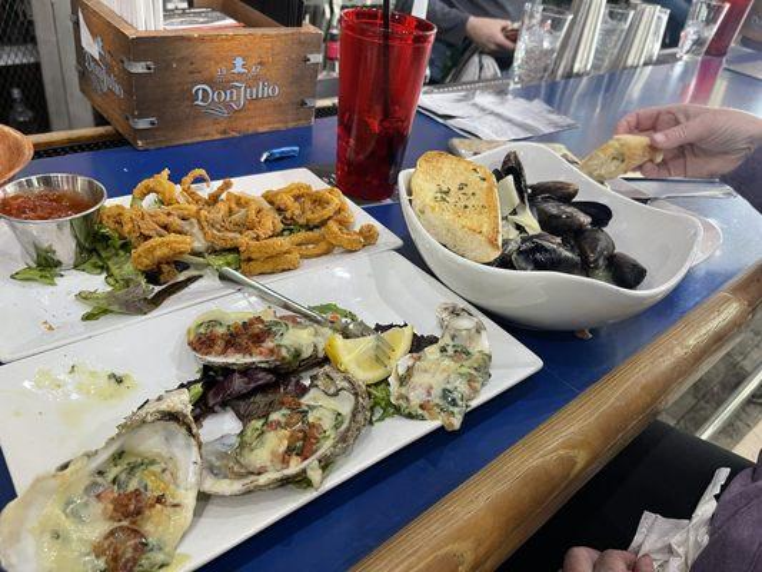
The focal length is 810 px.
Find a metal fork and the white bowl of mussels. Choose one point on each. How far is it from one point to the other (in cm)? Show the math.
Metal fork: at (313, 315), depth ≈ 54.1 cm
White bowl of mussels: at (562, 246), depth ≈ 56.5 cm
Offset in the image plane ≈ 17.7 cm
Depth offset = 56.5 - 54.1 = 2.4 cm
Distance = sqrt(offset in the image plane^2 + depth offset^2) = sqrt(17.7^2 + 2.4^2) = 17.9 cm
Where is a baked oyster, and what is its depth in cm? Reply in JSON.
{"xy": [280, 432], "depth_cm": 45.7}
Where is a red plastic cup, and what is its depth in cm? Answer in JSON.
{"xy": [378, 97], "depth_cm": 66.8}
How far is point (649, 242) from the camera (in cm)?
61.7
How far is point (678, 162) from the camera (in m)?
0.824
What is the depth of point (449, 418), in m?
0.483
